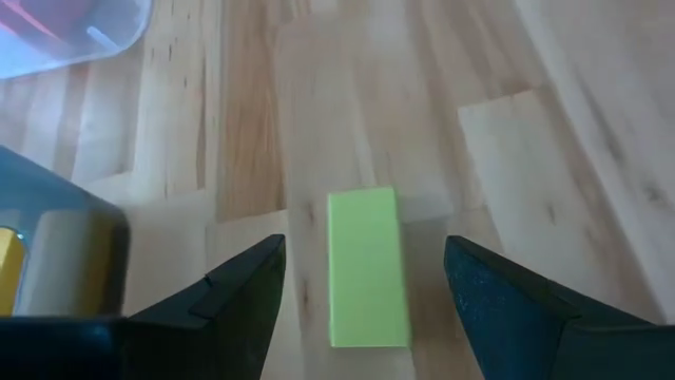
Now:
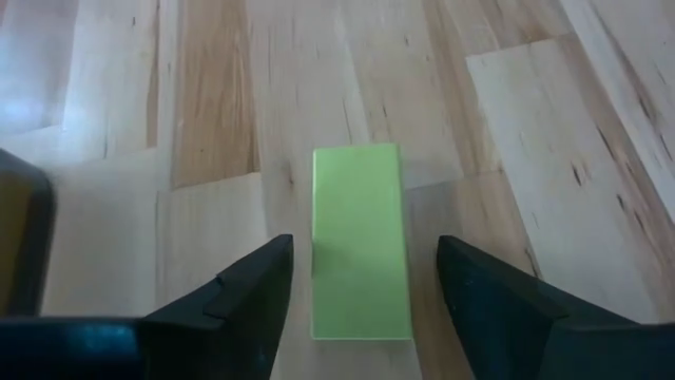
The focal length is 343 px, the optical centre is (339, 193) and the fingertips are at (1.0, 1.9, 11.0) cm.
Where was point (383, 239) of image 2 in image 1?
[383, 266]
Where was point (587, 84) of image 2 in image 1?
[562, 130]
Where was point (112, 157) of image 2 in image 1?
[171, 197]
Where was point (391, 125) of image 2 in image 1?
[392, 167]
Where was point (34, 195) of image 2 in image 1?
[114, 229]
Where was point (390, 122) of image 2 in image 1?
[391, 165]
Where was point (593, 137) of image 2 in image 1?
[565, 178]
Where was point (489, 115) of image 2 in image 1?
[476, 159]
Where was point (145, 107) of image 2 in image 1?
[195, 155]
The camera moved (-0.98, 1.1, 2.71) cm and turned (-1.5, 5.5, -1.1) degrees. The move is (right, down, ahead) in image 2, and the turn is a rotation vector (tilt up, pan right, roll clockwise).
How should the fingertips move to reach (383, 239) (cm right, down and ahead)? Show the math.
Match in image 1: (383, 266)
Lens distortion: small
Without the rotation = (383, 266) rotated by (1.5, -5.5, 1.1) degrees = (348, 257)
Shift in x = 348 - 383 = -35 px
Pixels from centre = 348 - 339 = 9 px
Depth = (focal length * move right - pixels from centre * move ahead) / shift = (343 * (-0.98) - 9 * 2.71) / (-35) = (-336.14 - 24.39) / (-35) = -360.53 / (-35) = 10.3 cm
Right of the camera = (x - centre x) * depth / focal length = (383 - 339) * 10.3 / 343 = 1.3 cm
Down from the camera = (y - centre y) * depth / focal length = (239 - 193) * 10.3 / 343 = 1.4 cm
From the fingertips = (right, down, depth) - fingertips = (1.3, 1.4, 10.3) - (1.0, 1.9, 11.0) = (0.3, -0.5, -0.7) cm
Would the fingertips close on that exact spot? yes
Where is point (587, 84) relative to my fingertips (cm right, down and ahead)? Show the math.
Match in image 1: (562, 130)
Lens distortion: small
Without the rotation = (562, 130) rotated by (1.5, -5.5, 1.1) degrees = (520, 128)
Shift in x = 520 - 587 = -67 px
Pixels from centre = 520 - 339 = 181 px
Depth = (focal length * move right - pixels from centre * move ahead) / shift = (343 * (-0.98) - 181 * 2.71) / (-67) = (-336.14 - 490.51) / (-67) = -826.65 / (-67) = 12.3 cm
Right of the camera = (x - centre x) * depth / focal length = (587 - 339) * 12.3 / 343 = 8.9 cm
Down from the camera = (y - centre y) * depth / focal length = (84 - 193) * 12.3 / 343 = -3.9 cm
From the fingertips = (right, down, depth) - fingertips = (8.9, -3.9, 12.3) - (1.0, 1.9, 11.0) = (7.9, -5.8, 1.3) cm
Would the fingertips close on that exact spot? no
